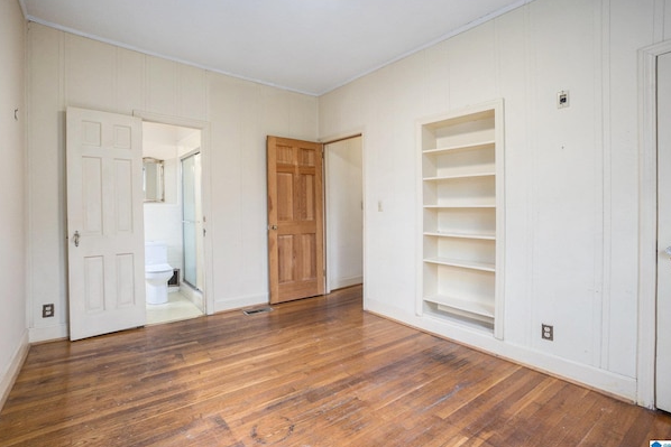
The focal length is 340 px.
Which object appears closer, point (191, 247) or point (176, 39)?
point (176, 39)

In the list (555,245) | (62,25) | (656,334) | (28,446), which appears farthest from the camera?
(62,25)

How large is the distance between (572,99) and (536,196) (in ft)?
2.28

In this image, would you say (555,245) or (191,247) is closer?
(555,245)

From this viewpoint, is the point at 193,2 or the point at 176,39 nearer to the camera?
the point at 193,2

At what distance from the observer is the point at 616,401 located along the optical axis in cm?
211

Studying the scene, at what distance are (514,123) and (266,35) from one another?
7.48 feet

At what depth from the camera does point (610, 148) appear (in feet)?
7.07

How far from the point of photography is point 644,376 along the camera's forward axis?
2.05m

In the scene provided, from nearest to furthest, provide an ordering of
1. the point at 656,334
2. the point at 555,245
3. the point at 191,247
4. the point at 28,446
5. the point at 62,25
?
the point at 28,446 < the point at 656,334 < the point at 555,245 < the point at 62,25 < the point at 191,247

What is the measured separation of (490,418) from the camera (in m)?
1.93

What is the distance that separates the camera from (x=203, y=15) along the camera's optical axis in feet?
8.97

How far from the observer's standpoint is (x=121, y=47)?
3237mm

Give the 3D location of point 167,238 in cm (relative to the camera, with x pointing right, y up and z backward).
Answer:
(-253, -22, -510)

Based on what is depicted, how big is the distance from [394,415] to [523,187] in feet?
6.11

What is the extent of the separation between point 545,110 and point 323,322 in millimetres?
2724

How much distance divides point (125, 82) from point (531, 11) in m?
3.61

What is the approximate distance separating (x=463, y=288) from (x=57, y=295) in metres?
3.72

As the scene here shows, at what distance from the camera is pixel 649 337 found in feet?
6.68

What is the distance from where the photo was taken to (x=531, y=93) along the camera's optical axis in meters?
2.52

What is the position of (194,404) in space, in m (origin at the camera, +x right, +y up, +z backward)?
(-0.85, -1.10, -2.06)

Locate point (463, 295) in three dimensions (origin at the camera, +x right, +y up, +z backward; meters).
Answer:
(1.23, -0.69, -3.27)

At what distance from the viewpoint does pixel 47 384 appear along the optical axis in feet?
7.48
